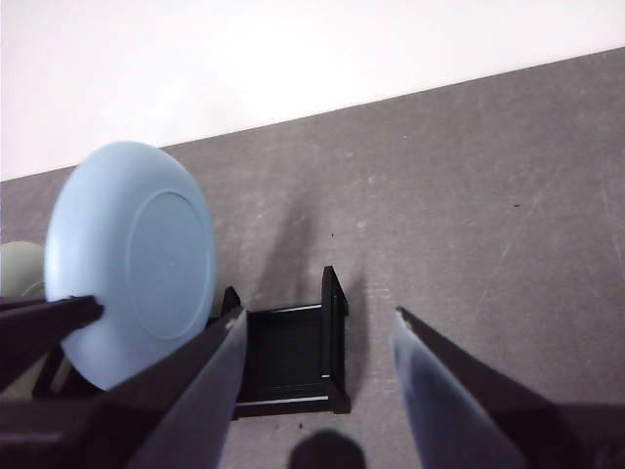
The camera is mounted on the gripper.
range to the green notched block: no green notched block visible
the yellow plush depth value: not in this picture
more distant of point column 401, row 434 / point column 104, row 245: point column 401, row 434
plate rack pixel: column 294, row 357
